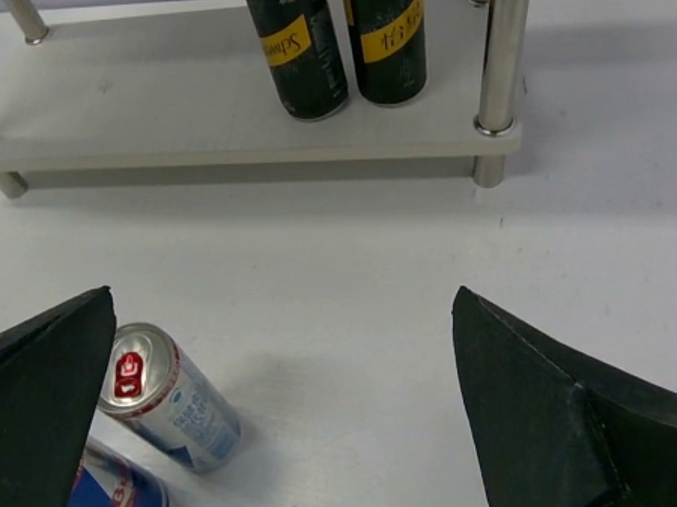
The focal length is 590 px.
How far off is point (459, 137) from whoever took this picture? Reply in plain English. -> By my estimate, point (459, 137) is 45.3 centimetres from the camera.
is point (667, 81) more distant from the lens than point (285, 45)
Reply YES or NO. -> YES
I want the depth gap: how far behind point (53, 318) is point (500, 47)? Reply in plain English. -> Relative to the camera, point (500, 47) is deeper than point (53, 318) by 26.9 centimetres.
